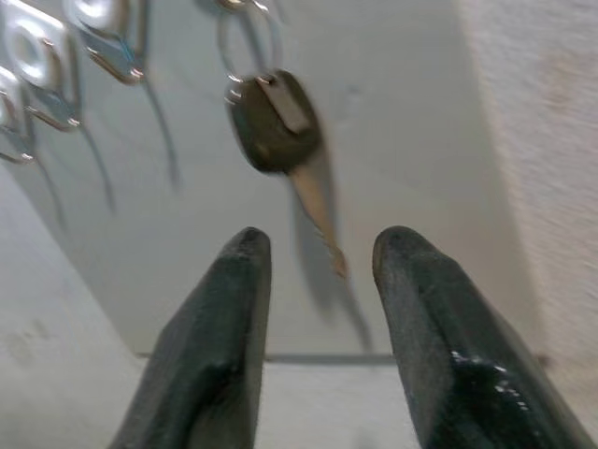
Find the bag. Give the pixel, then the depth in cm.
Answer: not in view
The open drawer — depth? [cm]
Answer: no open drawer in view
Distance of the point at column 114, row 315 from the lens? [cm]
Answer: 26.8 cm
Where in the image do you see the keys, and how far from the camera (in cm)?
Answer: column 275, row 125, 12.3 cm
